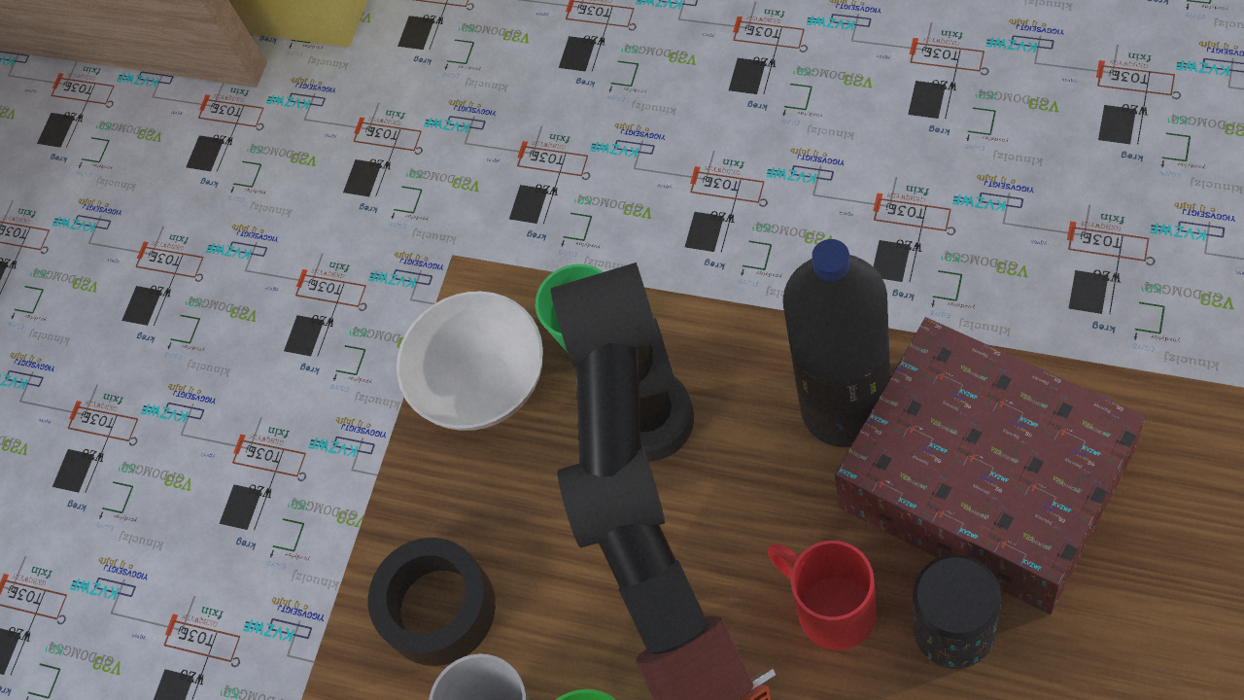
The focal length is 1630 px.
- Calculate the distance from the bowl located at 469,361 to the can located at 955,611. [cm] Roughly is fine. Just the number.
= 57
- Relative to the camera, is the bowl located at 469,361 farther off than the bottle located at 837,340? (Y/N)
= Y
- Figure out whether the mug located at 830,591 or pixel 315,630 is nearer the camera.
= mug located at 830,591
